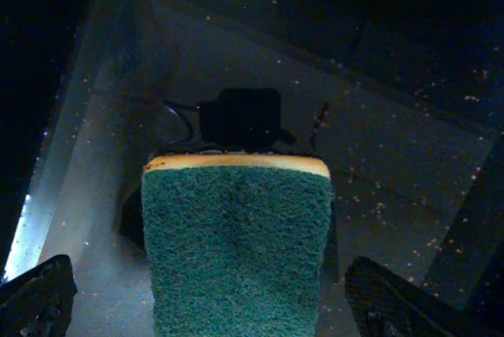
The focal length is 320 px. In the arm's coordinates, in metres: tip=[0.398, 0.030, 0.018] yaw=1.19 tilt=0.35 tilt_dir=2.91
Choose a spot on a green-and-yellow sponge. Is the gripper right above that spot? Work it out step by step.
Green-and-yellow sponge: pixel (235, 239)
Going straight down, the gripper lands at: (206, 274)
Offset right in the image ≈ 0.009 m
Offset up in the image ≈ 0.011 m
Image right, in the arm's axes = (cos(yaw), sin(yaw)) = (cos(1.19), sin(1.19)) = (0.372, 0.928)
Image up, in the arm's axes = (-sin(yaw), cos(yaw)) = (-0.928, 0.372)
Move = offset right · image right + offset up · image up = 0.009 · (0.372, 0.928) + 0.011 · (-0.928, 0.372) = (-0.007, 0.012) m
Target = tip + move = (0.398, 0.030) + (-0.007, 0.012) = (0.391, 0.042) m
Length of the move = √((-0.007)² + 0.012²) = 0.014 m
Lined up (within 0.02 m)? 0.014 < 0.02, so yes
